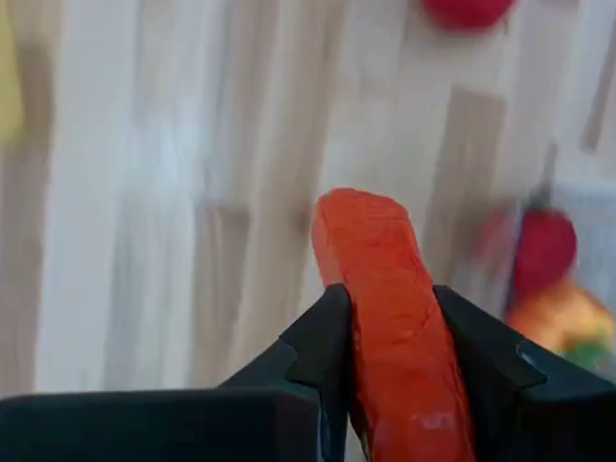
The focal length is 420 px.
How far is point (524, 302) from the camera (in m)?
0.298
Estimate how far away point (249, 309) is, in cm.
30.9
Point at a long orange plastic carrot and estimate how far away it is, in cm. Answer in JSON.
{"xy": [416, 419], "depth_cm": 7.4}
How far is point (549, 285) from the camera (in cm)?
29.0
